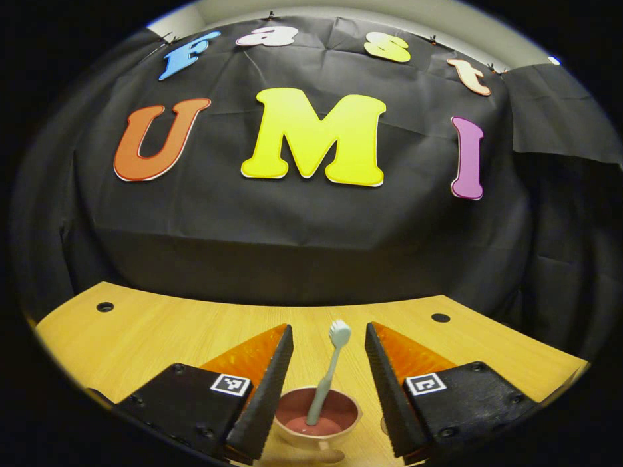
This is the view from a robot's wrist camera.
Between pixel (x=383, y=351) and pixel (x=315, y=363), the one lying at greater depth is pixel (x=315, y=363).
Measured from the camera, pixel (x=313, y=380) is 22.6 cm away.
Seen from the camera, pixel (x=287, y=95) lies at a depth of 43.2 cm.
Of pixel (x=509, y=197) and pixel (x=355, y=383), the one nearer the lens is pixel (x=355, y=383).
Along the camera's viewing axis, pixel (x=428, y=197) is 46.8 cm out.
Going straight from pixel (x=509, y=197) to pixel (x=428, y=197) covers 37.2 cm.
